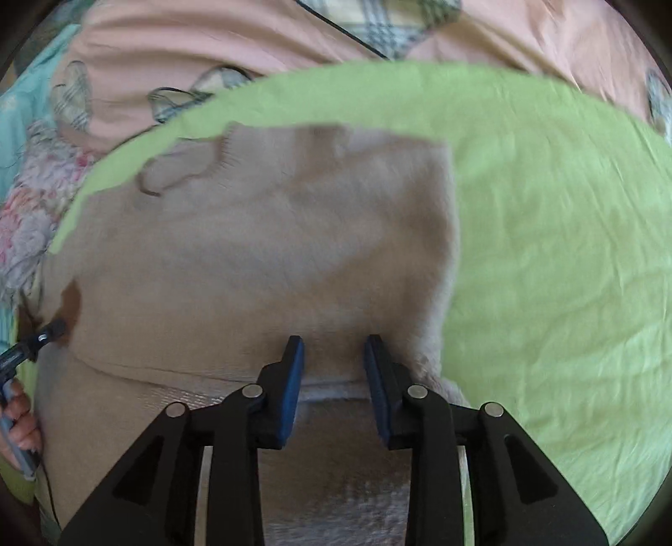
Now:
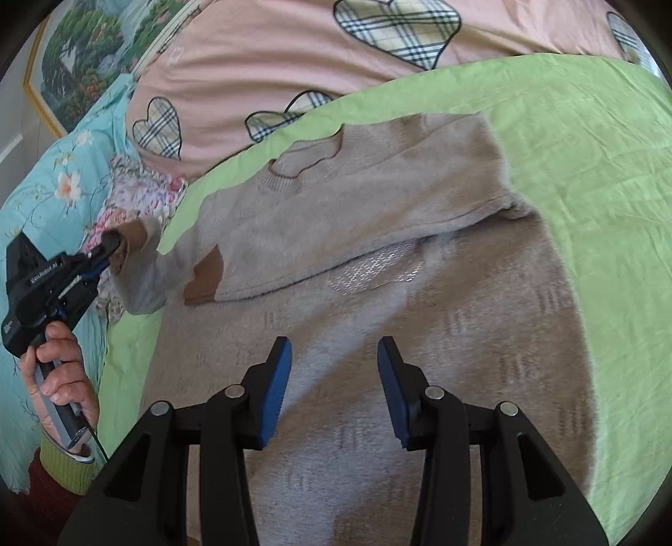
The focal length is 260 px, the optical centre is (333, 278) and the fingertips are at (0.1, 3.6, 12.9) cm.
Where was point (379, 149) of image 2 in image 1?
[263, 173]
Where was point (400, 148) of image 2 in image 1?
[295, 176]
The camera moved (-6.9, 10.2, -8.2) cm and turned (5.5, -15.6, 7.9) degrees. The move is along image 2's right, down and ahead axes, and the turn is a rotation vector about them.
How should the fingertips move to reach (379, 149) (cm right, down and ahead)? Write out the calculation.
Same point in image 1: (263, 173)
Lens distortion: too large to triangulate
Depth by eye ≈ 29.8 cm
Right of the camera ≈ 5.8 cm
Down from the camera ≈ -16.4 cm
Offset = (right, down, depth) − fingertips = (5.8, -16.4, 29.8) − (0.1, 3.6, 12.9) = (5.7, -20.0, 16.9) cm
Between the fingers? no
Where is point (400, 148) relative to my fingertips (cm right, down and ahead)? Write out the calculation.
Same point in image 1: (295, 176)
Lens distortion: too large to triangulate
Depth by eye ≈ 28.4 cm
Right of the camera ≈ 8.2 cm
Down from the camera ≈ -16.1 cm
Offset = (right, down, depth) − fingertips = (8.2, -16.1, 28.4) − (0.1, 3.6, 12.9) = (8.1, -19.7, 15.5) cm
Between the fingers? no
